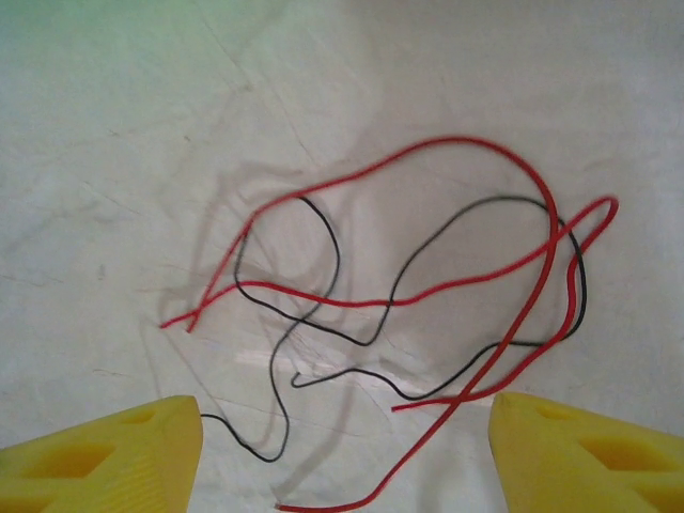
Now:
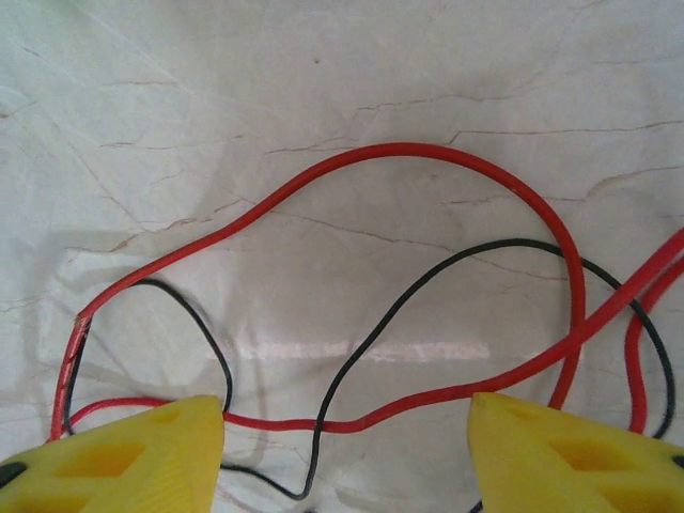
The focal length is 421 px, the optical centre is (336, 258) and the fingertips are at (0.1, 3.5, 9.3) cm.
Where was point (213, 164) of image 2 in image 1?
[367, 127]
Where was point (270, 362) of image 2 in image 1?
[370, 259]
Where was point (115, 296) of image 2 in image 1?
[273, 208]
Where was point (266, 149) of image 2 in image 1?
[402, 123]
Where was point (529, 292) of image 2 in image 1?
[534, 230]
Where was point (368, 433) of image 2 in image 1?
[418, 306]
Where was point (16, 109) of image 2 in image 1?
[255, 84]
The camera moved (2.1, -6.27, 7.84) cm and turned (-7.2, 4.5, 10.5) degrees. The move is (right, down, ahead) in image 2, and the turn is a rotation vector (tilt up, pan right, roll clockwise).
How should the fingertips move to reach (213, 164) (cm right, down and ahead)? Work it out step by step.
Same point in image 1: (367, 127)
Lens distortion: small
With the camera's turn undone = (367, 127) rotated by (7.2, -4.5, -10.5) degrees = (304, 66)
Shift in y = 66 - 164 = -98 px
Pixels from centre = 66 - 258 = -192 px
Depth = (focal length * move down - pixels from centre * move ahead) / shift = (421 * (-6.27) - (-192) * 7.84) / (-98) = (-2639.67 - (-1505.28)) / (-98) = -1134.39 / (-98) = 11.6 cm
Right of the camera = (x - centre x) * depth / focal length = (213 - 336) * 11.6 / 421 = -3.4 cm
Down from the camera = (y - centre y) * depth / focal length = (164 - 258) * 11.6 / 421 = -2.6 cm
From the fingertips = (right, down, depth) - fingertips = (-3.4, -2.6, 11.6) - (0.1, 3.5, 9.3) = (-3.5, -6.1, 2.3) cm
If I closed now, would that point be between the fingertips? no
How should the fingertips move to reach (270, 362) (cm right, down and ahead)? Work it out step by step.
Same point in image 1: (370, 259)
Lens distortion: small
With the camera's turn undone = (370, 259) rotated by (7.2, -4.5, -10.5) degrees = (332, 203)
Shift in y = 203 - 362 = -159 px
Pixels from centre = 203 - 258 = -55 px
Depth = (focal length * move down - pixels from centre * move ahead) / shift = (421 * (-6.27) - (-55) * 7.84) / (-159) = (-2639.67 - (-431.2)) / (-159) = -2208.47 / (-159) = 13.9 cm
Right of the camera = (x - centre x) * depth / focal length = (270 - 336) * 13.9 / 421 = -2.2 cm
Down from the camera = (y - centre y) * depth / focal length = (362 - 258) * 13.9 / 421 = 3.4 cm
From the fingertips = (right, down, depth) - fingertips = (-2.2, 3.4, 13.9) - (0.1, 3.5, 9.3) = (-2.3, -0.1, 4.6) cm
If I closed now, would that point be between the fingertips? no
